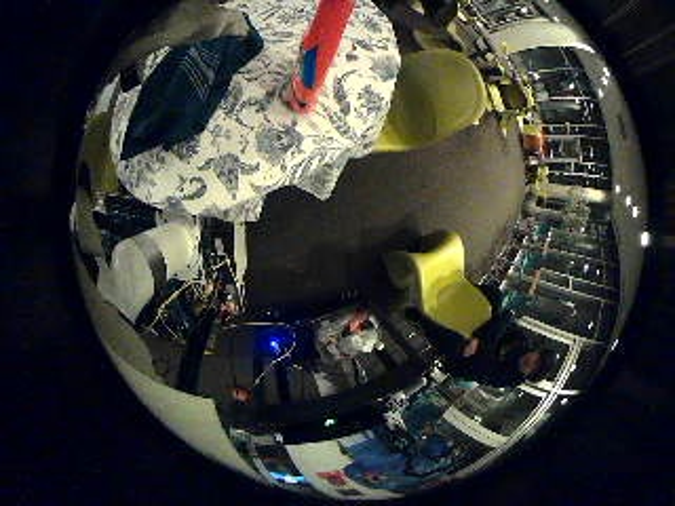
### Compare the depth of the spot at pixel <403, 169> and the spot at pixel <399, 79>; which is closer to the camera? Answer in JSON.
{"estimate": "spot at pixel <399, 79>"}

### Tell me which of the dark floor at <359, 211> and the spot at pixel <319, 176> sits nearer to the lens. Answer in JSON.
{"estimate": "spot at pixel <319, 176>"}

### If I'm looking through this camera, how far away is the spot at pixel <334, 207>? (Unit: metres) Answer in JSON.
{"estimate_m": 1.18}

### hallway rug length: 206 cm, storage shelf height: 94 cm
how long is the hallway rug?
the hallway rug is 206 cm long.

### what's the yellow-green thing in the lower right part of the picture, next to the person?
a chair

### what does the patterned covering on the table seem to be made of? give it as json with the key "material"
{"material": "fabric"}

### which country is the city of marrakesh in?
morocco

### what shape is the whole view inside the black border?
roughly a circle

